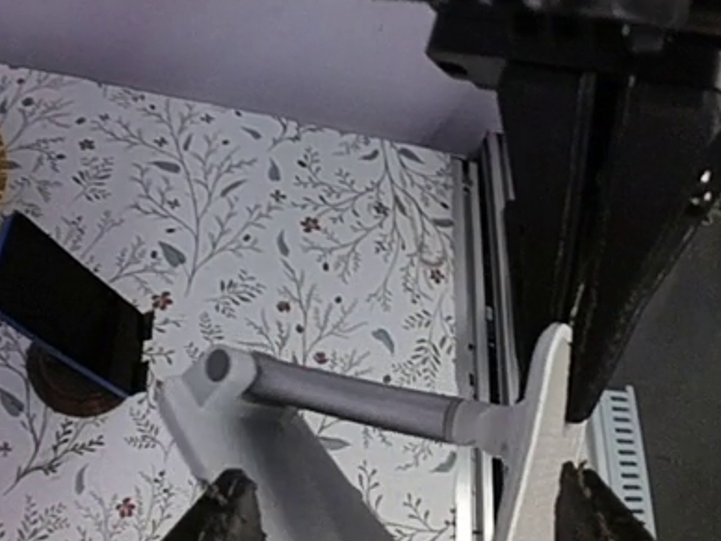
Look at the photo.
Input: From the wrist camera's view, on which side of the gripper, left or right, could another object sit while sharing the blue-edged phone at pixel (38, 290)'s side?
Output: left
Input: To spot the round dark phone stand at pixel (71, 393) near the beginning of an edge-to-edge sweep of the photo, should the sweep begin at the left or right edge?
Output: left
